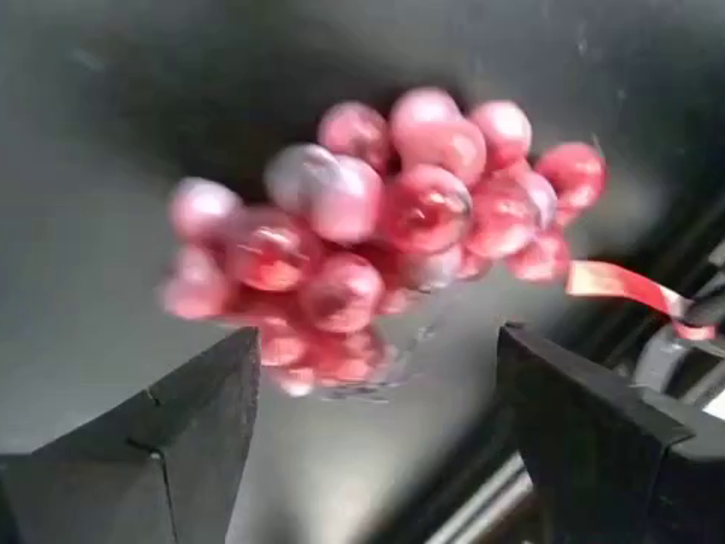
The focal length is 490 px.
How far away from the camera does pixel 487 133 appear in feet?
0.427

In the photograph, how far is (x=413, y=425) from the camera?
8.77 inches

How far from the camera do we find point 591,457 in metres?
0.074

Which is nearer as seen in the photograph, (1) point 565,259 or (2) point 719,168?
(1) point 565,259

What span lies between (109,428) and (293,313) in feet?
0.219

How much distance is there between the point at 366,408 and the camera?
0.213 metres

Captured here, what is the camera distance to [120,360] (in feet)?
0.588

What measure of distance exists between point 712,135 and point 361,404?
164 mm

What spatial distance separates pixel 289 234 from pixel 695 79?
0.472 feet

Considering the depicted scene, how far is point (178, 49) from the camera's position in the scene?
0.131 meters

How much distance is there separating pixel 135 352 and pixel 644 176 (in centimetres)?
19.4

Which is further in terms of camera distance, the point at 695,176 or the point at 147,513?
the point at 695,176

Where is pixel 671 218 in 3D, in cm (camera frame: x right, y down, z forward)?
(11.6, -2.0, 18.8)

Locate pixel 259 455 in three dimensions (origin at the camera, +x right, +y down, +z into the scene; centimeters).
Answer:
(-4.6, 8.2, 21.7)

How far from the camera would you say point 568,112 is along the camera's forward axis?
0.525 ft

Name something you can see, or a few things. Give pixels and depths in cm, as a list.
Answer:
- purple-red grapes [376,227]: 11.7 cm

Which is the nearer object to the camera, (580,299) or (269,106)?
(269,106)

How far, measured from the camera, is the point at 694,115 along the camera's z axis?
168 millimetres
